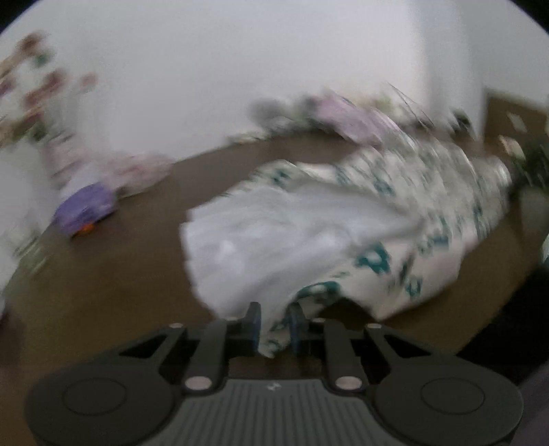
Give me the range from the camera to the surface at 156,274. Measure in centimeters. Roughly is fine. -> 24 cm
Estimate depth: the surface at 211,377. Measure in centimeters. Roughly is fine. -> 6 cm
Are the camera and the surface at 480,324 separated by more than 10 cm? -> yep
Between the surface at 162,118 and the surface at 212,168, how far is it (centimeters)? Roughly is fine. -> 30 cm
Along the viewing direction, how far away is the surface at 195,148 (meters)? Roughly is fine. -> 0.71 m
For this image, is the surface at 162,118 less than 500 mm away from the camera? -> nope
